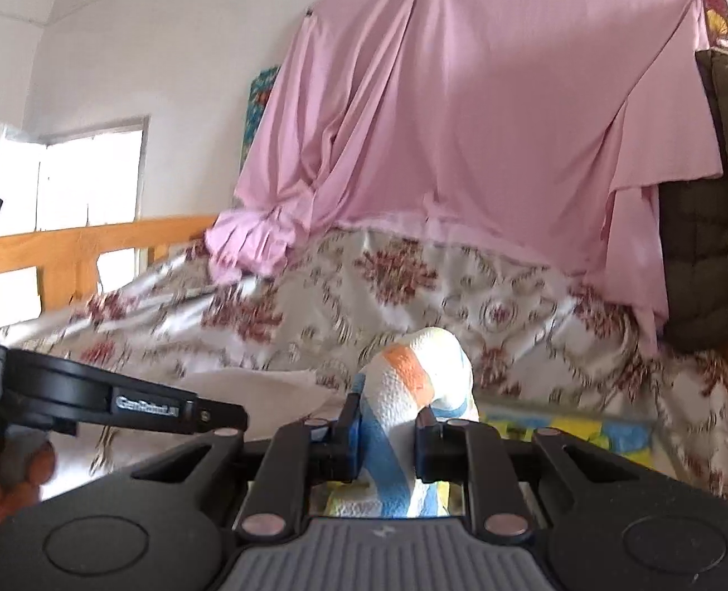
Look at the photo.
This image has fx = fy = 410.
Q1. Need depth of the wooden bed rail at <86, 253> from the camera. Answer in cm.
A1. 54.8 centimeters

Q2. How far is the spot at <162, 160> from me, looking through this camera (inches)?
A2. 53.2 inches

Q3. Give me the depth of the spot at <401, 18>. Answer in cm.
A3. 100.2 centimeters

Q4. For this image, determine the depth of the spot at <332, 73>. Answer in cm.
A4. 109.3 centimeters

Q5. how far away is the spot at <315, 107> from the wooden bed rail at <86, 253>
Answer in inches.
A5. 31.5 inches

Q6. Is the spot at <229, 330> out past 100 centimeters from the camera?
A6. no

